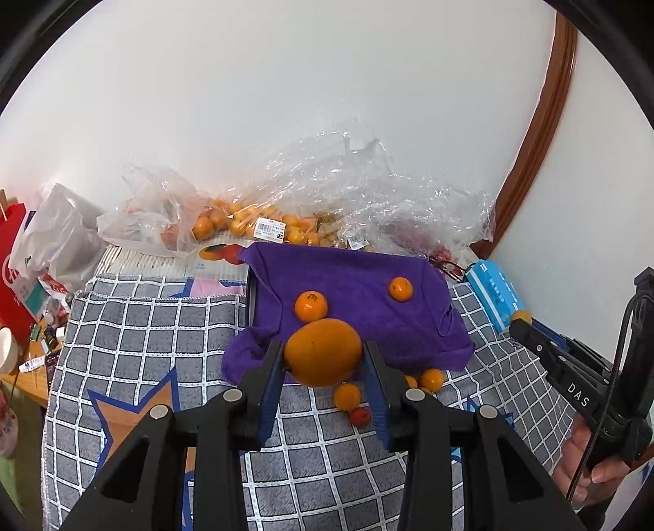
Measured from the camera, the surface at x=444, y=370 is 0.332 metres away.
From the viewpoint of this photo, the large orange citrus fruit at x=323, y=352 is 0.104 metres away.
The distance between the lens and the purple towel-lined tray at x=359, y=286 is 0.412 metres.
